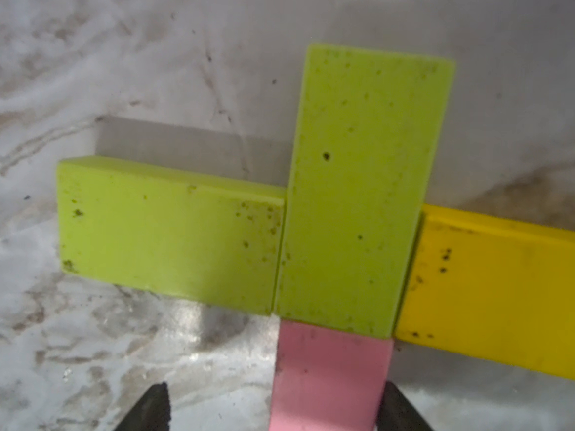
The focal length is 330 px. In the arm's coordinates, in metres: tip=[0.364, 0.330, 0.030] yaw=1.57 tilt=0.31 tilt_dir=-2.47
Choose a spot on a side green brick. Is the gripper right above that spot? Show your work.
Side green brick: pixel (170, 236)
Spot straight below the gripper: (275, 402)
Gap right in the image ≈ -0.026 m
Gap up in the image ≈ 0.046 m
Image right, in the arm's axes = (cos(yaw), sin(yaw)) = (cos(1.57), sin(1.57)) = (0.001, 1.000)
Image up, in the arm's axes = (-sin(yaw), cos(yaw)) = (-1.000, 0.001)
Move = gap right × image right + gap up × image up = -0.026 × (0.001, 1.000) + 0.046 × (-1.000, 0.001) = (-0.046, -0.026) m
New position = tip + move = (0.364, 0.330) + (-0.046, -0.026) = (0.318, 0.304) m
Distance to move = √((-0.046)² + (-0.026)²) = 0.053 m
Lined up (within 0.02 m)? 0.053 ≥ 0.02, so no
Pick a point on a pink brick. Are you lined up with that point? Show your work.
Pink brick: pixel (323, 411)
Spot straight below the gripper: (275, 402)
Gap right in the image ≈ 0.013 m
Gap up in the image ≈ 0.004 m
Image right, in the arm's axes = (cos(yaw), sin(yaw)) = (cos(1.57), sin(1.57)) = (0.001, 1.000)
Image up, in the arm's axes = (-sin(yaw), cos(yaw)) = (-1.000, 0.001)
Move = gap right × image right + gap up × image up = 0.013 × (0.001, 1.000) + 0.004 × (-1.000, 0.001) = (-0.004, 0.013) m
New position = tip + move = (0.364, 0.330) + (-0.004, 0.013) = (0.360, 0.343) m
Distance to move = √((-0.004)² + 0.013²) = 0.014 m
Lined up (within 0.02 m)? 0.014 < 0.02, so yes
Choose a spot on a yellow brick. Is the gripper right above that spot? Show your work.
Yellow brick: pixel (550, 297)
Spot straight below the gripper: (275, 402)
Gap right in the image ≈ 0.061 m
Gap up in the image ≈ 0.038 m
Image right, in the arm's axes = (cos(yaw), sin(yaw)) = (cos(1.57), sin(1.57)) = (0.001, 1.000)
Image up, in the arm's axes = (-sin(yaw), cos(yaw)) = (-1.000, 0.001)
Move = gap right × image right + gap up × image up = 0.061 × (0.001, 1.000) + 0.038 × (-1.000, 0.001) = (-0.038, 0.061) m
New position = tip + move = (0.364, 0.330) + (-0.038, 0.061) = (0.326, 0.391) m
Distance to move = √((-0.038)² + 0.061²) = 0.072 m
Lined up (within 0.02 m)? 0.072 ≥ 0.02, so no
